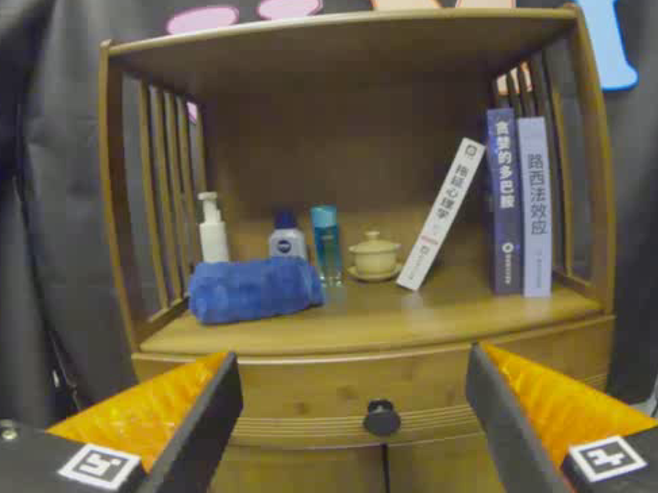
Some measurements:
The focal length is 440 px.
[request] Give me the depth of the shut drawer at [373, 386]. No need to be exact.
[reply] 46cm
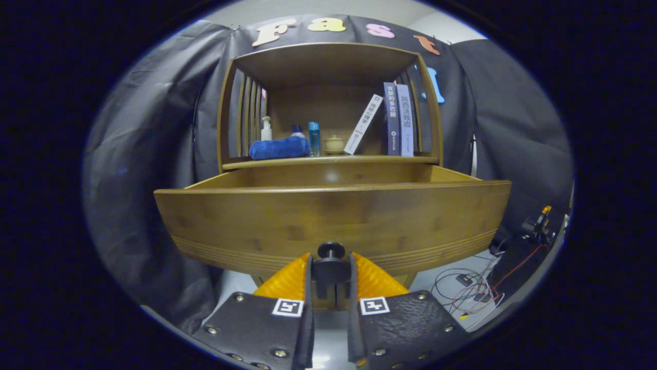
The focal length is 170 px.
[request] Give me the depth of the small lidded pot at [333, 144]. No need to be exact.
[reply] 59cm
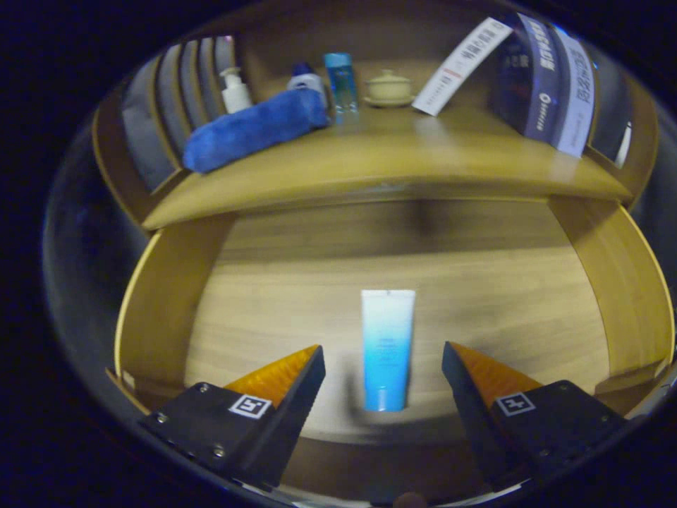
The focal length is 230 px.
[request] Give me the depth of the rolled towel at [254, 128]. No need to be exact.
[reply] 21cm
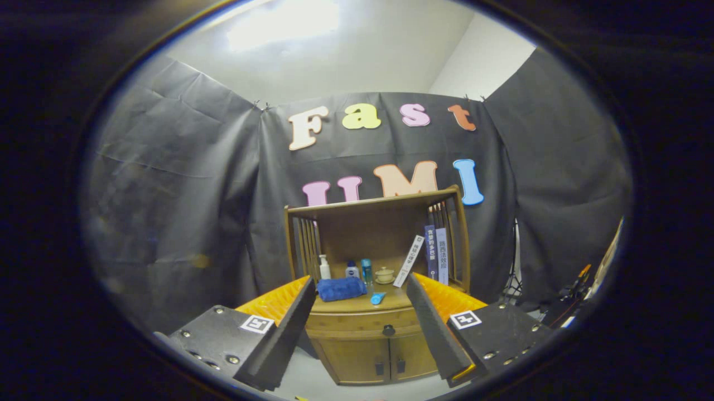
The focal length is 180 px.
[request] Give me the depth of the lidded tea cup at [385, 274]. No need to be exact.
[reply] 73cm
